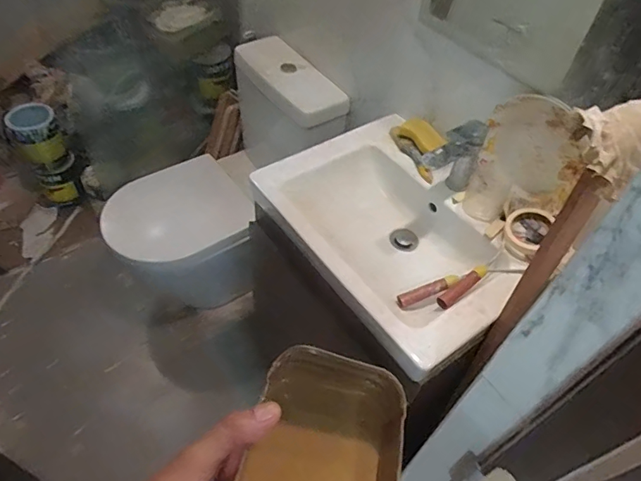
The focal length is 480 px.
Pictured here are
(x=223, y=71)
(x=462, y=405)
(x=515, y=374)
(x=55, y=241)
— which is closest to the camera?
(x=515, y=374)

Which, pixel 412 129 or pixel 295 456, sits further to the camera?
pixel 412 129

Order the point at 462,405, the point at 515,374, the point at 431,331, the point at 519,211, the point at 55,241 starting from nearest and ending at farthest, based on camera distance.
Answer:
1. the point at 515,374
2. the point at 462,405
3. the point at 431,331
4. the point at 519,211
5. the point at 55,241

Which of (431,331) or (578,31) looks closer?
(431,331)

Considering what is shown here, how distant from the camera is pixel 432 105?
123.7 centimetres

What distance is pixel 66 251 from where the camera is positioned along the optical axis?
7.071 feet

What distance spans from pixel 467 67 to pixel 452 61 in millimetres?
75

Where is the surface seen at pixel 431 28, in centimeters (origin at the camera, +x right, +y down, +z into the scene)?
(25.2, -47.8, 107.6)

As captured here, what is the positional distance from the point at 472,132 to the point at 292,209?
0.407m

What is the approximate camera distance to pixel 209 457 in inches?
12.26

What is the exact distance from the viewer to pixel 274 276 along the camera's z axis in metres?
1.750

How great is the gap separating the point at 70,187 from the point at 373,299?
76.71 inches

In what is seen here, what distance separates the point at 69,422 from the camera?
165.0cm

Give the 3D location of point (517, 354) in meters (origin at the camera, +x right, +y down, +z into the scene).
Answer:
(0.152, 0.088, 0.367)

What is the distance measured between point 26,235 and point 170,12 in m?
1.197

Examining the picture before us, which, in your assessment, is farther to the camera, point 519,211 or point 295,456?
point 519,211

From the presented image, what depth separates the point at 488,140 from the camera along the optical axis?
976 mm

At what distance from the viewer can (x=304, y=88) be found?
1.410m

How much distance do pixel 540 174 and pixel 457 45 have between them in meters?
0.401

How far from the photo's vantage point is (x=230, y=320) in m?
1.802

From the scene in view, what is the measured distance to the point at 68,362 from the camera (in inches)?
66.43

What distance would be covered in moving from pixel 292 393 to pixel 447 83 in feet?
3.328

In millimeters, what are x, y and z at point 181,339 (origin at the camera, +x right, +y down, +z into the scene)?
(-522, 371, 1782)
